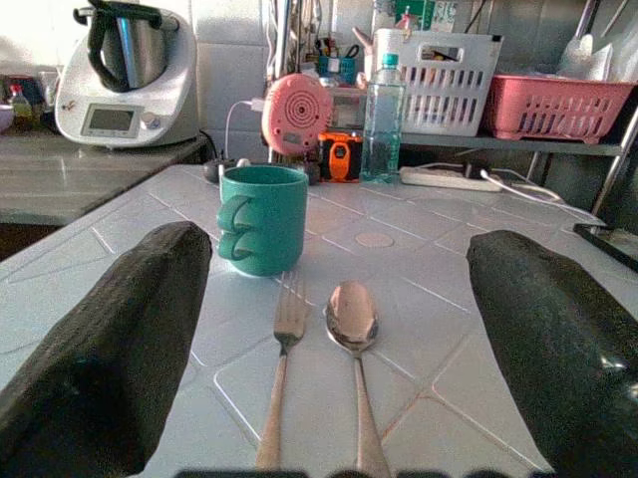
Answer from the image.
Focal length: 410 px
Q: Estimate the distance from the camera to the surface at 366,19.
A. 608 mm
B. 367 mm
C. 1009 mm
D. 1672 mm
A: C
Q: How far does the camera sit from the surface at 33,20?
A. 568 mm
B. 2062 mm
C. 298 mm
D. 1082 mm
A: D
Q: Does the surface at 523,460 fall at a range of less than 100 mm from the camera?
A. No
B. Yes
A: A
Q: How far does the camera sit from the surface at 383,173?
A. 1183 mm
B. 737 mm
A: B
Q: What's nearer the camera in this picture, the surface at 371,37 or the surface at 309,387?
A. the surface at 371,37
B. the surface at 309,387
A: B
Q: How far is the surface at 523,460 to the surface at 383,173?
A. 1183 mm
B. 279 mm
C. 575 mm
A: C
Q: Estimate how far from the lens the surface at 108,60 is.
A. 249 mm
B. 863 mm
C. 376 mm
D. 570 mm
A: B
